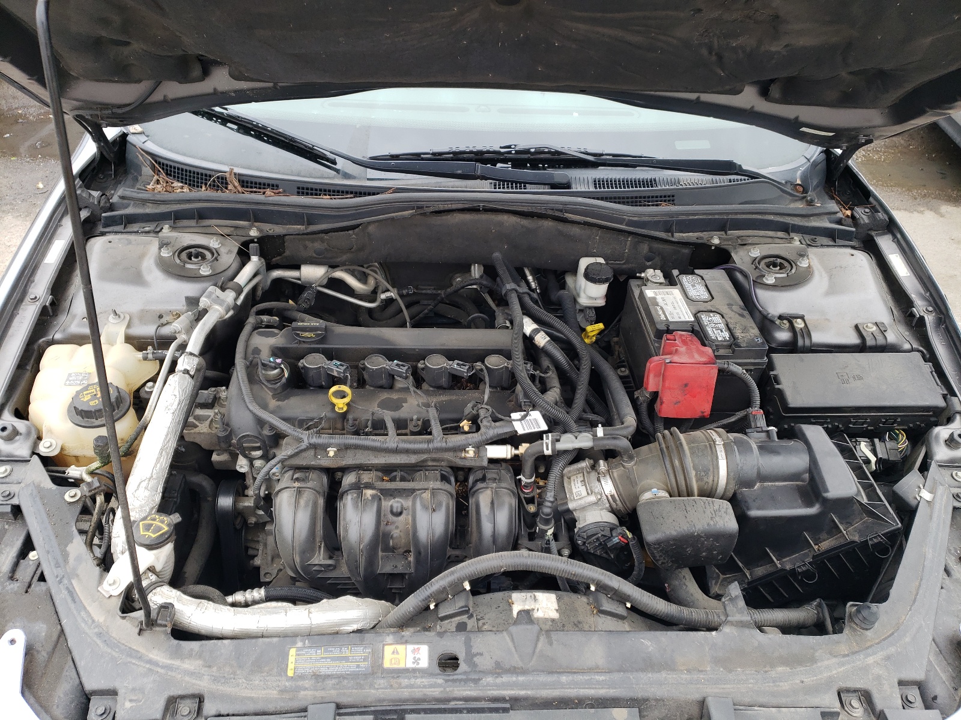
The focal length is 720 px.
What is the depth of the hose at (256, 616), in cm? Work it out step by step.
Edge pixels: (148, 599), (388, 613)
Real span: about 29.3 cm
Apparent span = sqrt((388 - 148)^2 + (613 - 599)^2) = 240 px
Distance = focal length * real span / apparent span = 720 * 29.3 / 240 = 87.9 cm
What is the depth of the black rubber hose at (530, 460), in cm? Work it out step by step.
Edge pixels: (541, 440), (523, 481)
Real span: about 6.4 cm
Apparent span = sqrt((541 - 523)^2 + (481 - 440)^2) = 45 px
Distance = focal length * real span / apparent span = 720 * 6.4 / 45 = 102.4 cm
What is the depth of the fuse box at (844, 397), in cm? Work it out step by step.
Edge pixels: (765, 394), (944, 392)
Real span: about 29.8 cm
Apparent span = sqrt((944 - 765)^2 + (394 - 392)^2) = 179 px
Distance = focal length * real span / apparent span = 720 * 29.8 / 179 = 119.9 cm
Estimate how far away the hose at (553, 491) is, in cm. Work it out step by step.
Edge pixels: (567, 449), (537, 538)
Real span: about 13.5 cm
Apparent span = sqrt((567 - 537)^2 + (538 - 449)^2) = 94 px
Distance = focal length * real span / apparent span = 720 * 13.5 / 94 = 103.4 cm
